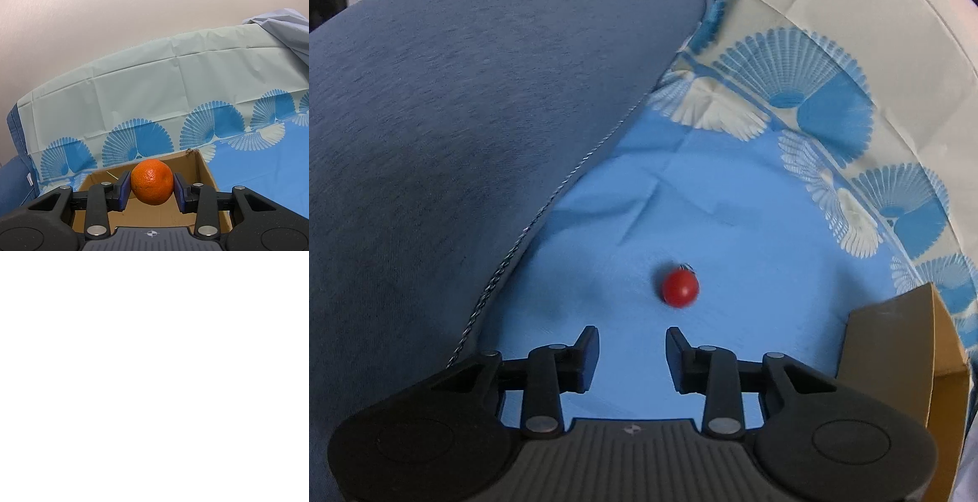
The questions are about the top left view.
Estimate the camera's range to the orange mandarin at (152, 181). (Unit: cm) That's 11.5 cm.
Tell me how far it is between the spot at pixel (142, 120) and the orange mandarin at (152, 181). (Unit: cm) roughly 57.4 cm
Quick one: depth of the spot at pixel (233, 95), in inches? 26.3 in or so.
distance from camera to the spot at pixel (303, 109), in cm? Looks like 65.3 cm.
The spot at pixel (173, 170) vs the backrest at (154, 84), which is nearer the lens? I'd say the spot at pixel (173, 170).
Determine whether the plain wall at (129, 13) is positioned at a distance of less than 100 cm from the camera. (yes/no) Yes
